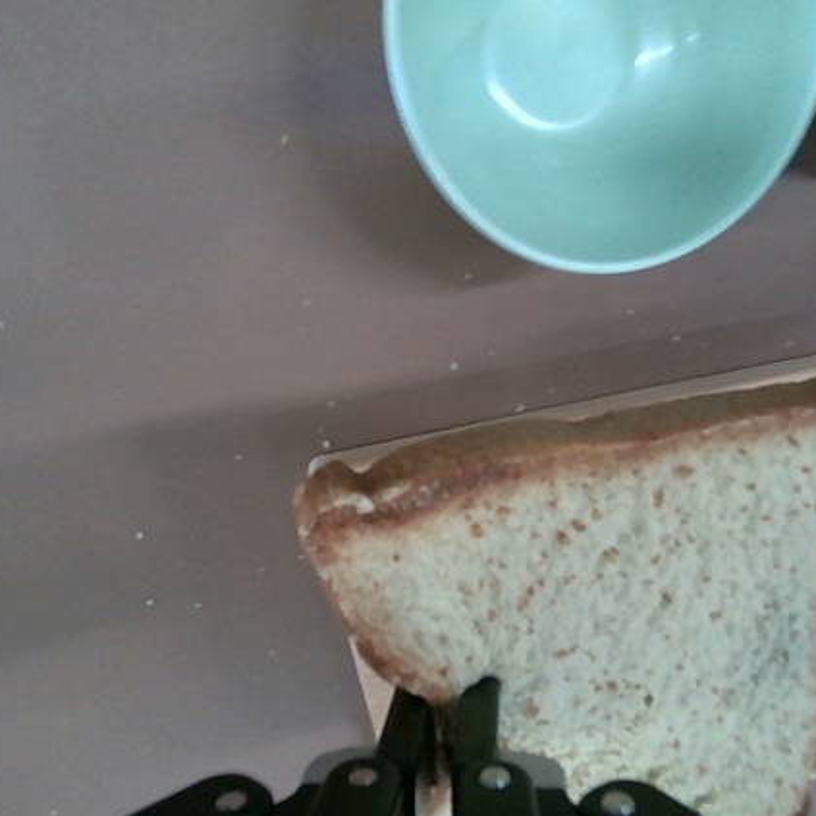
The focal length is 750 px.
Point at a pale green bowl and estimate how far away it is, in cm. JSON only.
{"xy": [600, 124], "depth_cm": 23.7}
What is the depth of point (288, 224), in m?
0.240
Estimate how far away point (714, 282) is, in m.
0.281
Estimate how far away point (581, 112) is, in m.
0.235
